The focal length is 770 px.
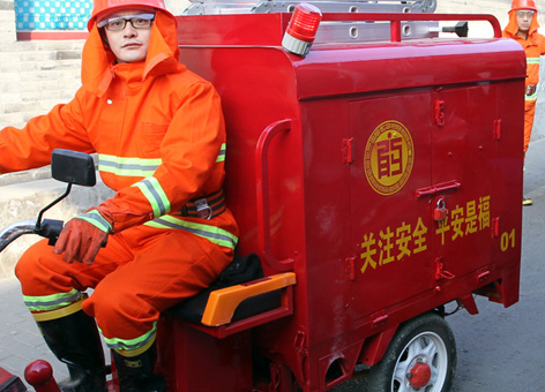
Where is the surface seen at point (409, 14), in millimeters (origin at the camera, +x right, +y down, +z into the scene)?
(613, -818, 3398)

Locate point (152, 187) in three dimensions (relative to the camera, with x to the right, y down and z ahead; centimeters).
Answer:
(-41, -3, 277)

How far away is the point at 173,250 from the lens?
2953mm

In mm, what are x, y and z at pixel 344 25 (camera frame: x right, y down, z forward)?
(330, -782, 3498)

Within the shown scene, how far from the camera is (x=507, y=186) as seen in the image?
393 cm

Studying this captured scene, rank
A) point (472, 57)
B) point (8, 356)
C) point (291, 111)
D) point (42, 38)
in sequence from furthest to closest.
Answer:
point (42, 38) > point (8, 356) > point (472, 57) > point (291, 111)

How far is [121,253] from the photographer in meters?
3.20

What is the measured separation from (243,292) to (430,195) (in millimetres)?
1085

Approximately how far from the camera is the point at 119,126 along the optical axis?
124 inches

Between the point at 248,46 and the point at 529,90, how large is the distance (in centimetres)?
559

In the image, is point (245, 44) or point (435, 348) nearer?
point (245, 44)

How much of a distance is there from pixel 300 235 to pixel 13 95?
14.8ft

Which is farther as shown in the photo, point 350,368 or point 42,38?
point 42,38

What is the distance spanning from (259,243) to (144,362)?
24.1 inches

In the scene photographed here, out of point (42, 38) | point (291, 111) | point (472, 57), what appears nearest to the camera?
point (291, 111)

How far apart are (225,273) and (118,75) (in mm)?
910

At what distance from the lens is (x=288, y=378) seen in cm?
327

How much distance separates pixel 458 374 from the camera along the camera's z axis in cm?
426

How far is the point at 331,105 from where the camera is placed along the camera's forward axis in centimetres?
298

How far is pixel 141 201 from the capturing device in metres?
2.73

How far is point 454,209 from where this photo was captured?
363 cm

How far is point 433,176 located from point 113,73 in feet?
4.80

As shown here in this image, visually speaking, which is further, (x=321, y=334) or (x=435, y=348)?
(x=435, y=348)
